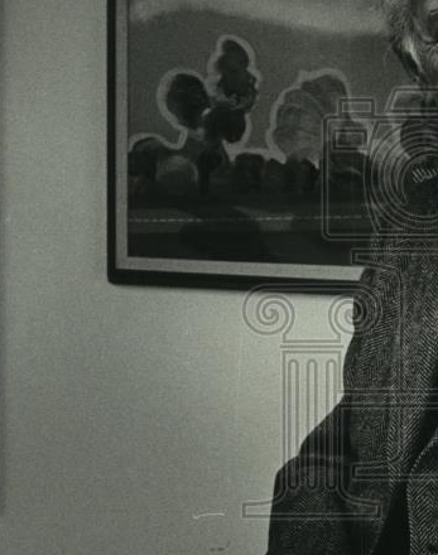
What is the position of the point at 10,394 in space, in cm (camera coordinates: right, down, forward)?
(-24, 14, 148)

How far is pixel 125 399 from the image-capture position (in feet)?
4.66

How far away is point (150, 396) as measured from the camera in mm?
1405

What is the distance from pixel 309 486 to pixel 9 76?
570mm

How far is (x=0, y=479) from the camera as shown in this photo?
1495mm

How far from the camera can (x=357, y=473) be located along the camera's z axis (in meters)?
1.31

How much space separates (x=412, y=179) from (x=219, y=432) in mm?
342

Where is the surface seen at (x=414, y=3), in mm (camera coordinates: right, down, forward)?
(195, -273, 1268)

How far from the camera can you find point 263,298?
1334 millimetres

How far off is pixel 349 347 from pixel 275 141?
8.9 inches

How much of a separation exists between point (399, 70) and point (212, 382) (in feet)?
1.26

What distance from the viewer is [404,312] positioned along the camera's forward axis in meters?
1.29

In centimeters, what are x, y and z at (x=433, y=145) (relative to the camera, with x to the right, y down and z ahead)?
(22, -13, 128)

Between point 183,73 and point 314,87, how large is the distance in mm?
149

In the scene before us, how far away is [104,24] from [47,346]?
366 mm

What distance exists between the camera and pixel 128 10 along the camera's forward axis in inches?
54.7

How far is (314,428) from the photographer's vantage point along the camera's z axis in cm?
133

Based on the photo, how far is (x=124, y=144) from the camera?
1.40m
